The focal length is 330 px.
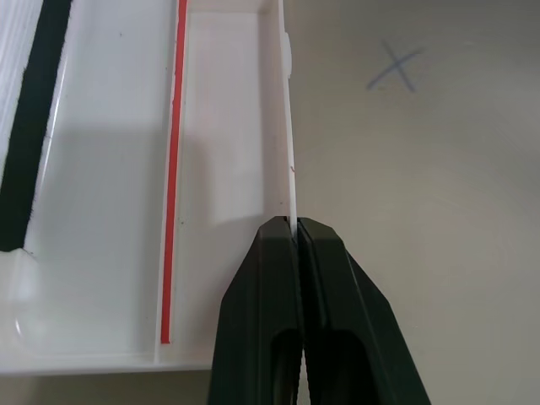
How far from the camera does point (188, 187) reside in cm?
11.8

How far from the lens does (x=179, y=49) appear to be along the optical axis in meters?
0.14

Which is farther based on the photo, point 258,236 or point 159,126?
point 159,126

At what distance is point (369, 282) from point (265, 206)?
56mm

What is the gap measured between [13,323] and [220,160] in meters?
0.08

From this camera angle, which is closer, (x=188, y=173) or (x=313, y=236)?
(x=313, y=236)

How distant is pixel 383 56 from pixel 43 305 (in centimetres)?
16.3

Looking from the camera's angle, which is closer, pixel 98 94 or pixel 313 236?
pixel 313 236

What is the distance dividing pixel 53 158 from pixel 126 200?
0.107 ft

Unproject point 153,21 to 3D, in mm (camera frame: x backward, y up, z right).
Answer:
(-142, 79, -50)

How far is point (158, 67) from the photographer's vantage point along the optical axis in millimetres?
135

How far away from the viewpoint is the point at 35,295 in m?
0.10

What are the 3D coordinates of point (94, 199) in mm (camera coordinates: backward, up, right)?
(-115, 1, -61)

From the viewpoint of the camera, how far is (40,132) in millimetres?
120

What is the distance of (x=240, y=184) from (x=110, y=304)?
58mm

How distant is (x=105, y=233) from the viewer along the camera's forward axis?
0.11m

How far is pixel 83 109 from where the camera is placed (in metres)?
0.13

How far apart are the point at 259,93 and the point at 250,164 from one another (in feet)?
0.11

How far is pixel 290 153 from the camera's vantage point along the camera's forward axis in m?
0.11

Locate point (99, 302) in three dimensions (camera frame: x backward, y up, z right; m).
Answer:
(-0.105, -0.032, -0.054)

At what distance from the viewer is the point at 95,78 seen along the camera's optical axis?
0.13 metres
